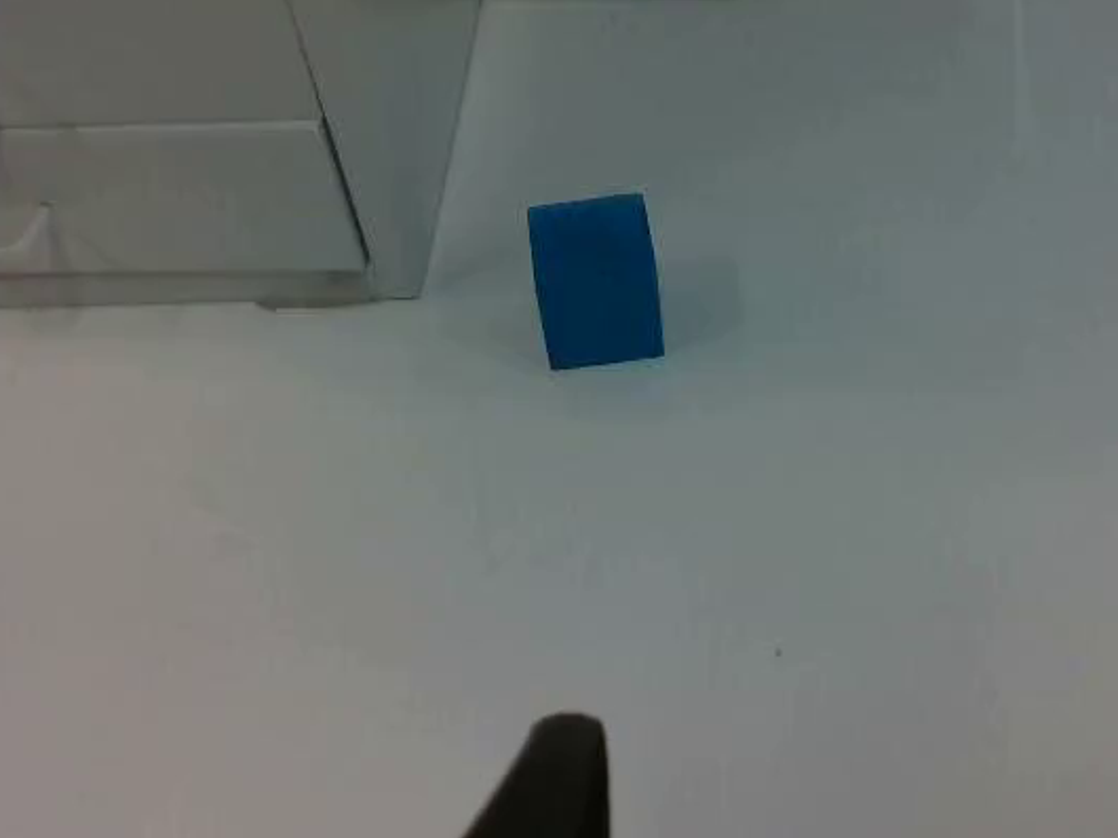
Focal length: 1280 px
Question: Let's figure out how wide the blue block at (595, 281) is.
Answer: 4.8 cm

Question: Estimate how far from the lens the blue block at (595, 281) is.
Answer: 50.8 cm

